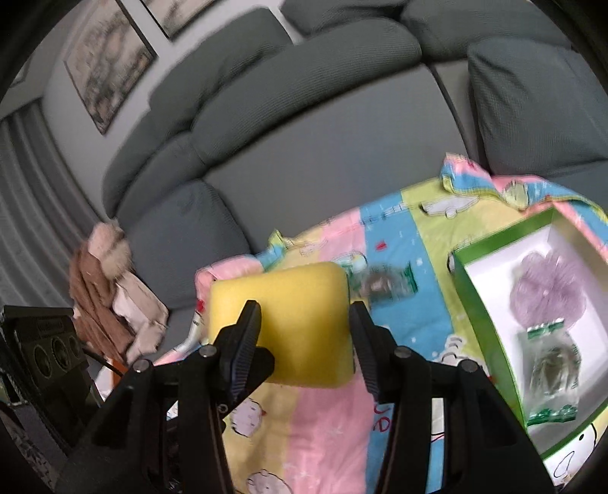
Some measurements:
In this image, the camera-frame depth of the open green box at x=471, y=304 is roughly 22 cm.
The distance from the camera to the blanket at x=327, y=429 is 23 cm.
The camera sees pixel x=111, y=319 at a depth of 62 cm.
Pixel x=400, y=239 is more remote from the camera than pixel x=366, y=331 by 36 cm.
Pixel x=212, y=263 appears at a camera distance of 62 cm.
